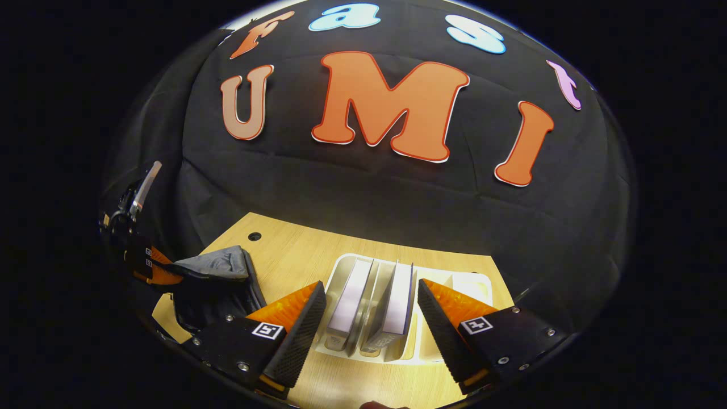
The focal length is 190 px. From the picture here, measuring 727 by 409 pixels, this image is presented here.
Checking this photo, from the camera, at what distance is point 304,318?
3.39 inches

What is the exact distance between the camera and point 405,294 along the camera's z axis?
217 mm

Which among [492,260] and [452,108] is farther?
[492,260]

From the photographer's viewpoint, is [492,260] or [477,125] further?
[492,260]

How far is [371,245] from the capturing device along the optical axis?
0.649 m

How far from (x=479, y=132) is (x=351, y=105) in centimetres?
32.5

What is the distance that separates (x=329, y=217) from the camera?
0.650 metres

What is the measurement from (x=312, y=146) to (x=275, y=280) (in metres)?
0.452

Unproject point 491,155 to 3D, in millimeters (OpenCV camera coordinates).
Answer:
(327, -157, 372)

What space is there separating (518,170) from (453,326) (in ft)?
1.715

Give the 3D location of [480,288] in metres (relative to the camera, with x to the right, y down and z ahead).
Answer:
(0.235, 0.184, 0.285)

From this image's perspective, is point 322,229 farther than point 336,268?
Yes

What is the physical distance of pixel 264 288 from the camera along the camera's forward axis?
408 millimetres

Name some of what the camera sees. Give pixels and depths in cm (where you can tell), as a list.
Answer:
- white bookshelf (474, 284): 29.5 cm
- wooden table (295, 250): 58.1 cm
- grey schoolbag (218, 272)

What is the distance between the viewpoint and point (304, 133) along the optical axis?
1.488 feet

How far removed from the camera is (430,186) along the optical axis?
1.567 ft

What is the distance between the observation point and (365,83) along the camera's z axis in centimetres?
33.6

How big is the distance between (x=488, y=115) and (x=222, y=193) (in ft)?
3.563
